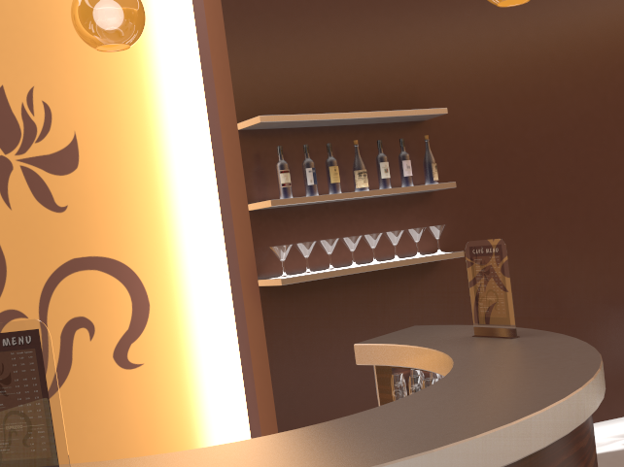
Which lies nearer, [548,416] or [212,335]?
[548,416]

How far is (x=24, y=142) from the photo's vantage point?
15.8ft

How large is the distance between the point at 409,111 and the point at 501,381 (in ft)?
8.84

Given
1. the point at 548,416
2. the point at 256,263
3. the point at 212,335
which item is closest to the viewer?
the point at 548,416

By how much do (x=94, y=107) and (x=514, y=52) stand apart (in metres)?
2.67

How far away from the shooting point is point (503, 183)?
220 inches

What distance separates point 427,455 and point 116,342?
340 centimetres

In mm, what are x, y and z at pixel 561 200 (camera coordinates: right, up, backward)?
(1672, 223, -5717)

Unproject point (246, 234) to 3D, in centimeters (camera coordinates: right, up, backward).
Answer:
(-36, -1, -485)

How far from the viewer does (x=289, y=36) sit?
197 inches

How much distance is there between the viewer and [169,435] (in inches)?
205

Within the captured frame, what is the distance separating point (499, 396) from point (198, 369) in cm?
324

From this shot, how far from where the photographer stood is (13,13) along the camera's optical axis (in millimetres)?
4833

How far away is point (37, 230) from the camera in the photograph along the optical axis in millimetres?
4808

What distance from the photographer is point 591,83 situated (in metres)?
5.80

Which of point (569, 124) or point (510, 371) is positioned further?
point (569, 124)

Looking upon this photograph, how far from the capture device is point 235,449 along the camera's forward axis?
2.23 metres

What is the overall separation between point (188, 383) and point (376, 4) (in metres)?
2.59

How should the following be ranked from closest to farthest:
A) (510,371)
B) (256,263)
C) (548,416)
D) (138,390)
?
(548,416) → (510,371) → (256,263) → (138,390)

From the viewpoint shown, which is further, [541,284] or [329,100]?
[541,284]

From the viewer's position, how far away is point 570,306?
5.71m

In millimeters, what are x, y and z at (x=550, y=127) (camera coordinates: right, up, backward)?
(1591, 706, -5714)

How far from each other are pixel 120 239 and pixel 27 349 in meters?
3.11
